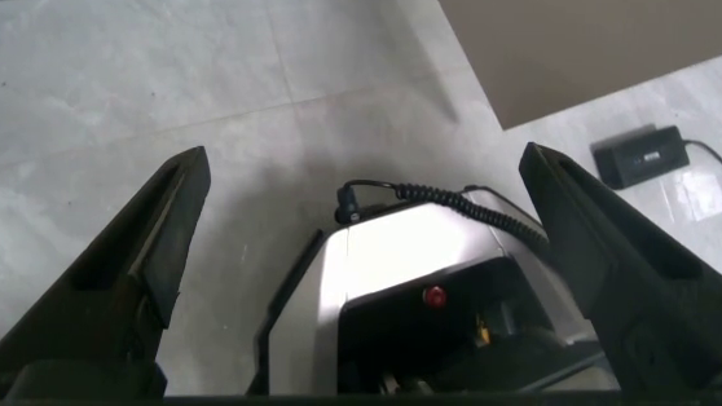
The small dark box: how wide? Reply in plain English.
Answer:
Best guess: 0.094 meters.
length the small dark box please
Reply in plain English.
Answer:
Roughly 0.192 meters.
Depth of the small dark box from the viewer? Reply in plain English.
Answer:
The depth is 0.899 meters.
